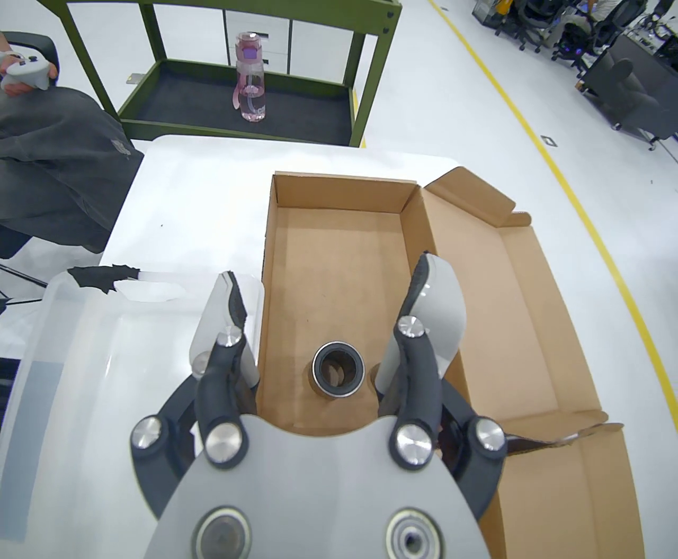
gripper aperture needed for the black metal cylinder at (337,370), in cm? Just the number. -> 5.1
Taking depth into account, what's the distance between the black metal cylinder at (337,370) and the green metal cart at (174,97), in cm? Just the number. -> 96.5
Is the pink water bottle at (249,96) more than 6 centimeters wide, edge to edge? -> Yes
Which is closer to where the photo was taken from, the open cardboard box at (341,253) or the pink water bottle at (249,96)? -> open cardboard box
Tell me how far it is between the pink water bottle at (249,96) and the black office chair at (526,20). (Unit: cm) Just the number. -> 401.6
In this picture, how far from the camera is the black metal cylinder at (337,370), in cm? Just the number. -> 27.9
